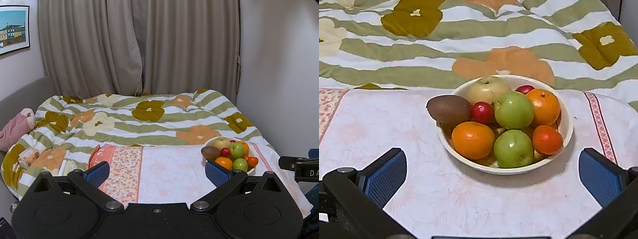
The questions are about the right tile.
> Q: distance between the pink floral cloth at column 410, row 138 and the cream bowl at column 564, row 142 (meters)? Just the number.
0.229
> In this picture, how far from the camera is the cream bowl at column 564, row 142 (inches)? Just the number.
16.1
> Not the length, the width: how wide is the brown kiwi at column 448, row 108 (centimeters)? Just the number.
5.5
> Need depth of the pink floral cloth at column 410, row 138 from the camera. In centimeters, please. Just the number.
46.0
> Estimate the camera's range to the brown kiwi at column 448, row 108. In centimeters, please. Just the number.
42.4
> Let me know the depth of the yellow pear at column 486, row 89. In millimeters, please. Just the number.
450
